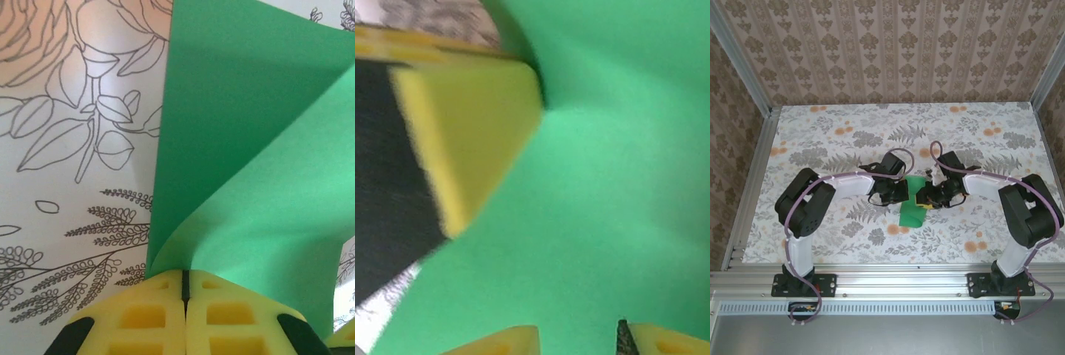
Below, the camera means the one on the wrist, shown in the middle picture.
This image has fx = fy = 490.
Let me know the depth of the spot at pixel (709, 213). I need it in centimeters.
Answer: 9.4 cm
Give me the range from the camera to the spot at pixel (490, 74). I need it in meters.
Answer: 0.101 m
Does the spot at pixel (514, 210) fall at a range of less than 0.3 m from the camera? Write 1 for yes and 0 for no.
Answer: 1
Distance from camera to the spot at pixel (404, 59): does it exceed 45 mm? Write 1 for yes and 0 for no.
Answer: 1
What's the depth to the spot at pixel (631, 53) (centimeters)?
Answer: 9.3 cm
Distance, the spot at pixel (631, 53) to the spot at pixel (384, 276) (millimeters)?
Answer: 65 mm
